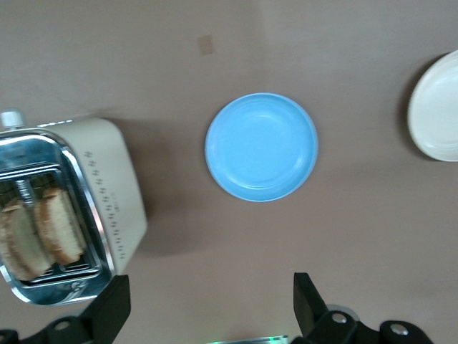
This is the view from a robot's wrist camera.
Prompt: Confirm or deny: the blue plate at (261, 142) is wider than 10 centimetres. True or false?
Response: true

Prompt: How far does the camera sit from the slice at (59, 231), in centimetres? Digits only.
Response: 33.7

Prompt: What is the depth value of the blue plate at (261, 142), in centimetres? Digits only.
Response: 51.2

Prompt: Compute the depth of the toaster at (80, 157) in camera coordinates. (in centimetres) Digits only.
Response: 35.3

